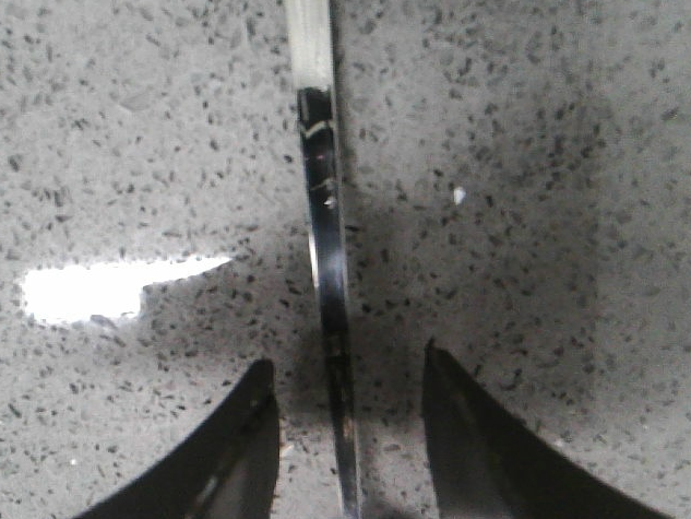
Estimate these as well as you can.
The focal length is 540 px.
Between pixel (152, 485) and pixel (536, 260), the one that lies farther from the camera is pixel (536, 260).
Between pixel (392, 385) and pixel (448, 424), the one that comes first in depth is pixel (448, 424).
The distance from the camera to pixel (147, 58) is 4.4 in.
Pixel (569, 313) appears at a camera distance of 5.0 in.
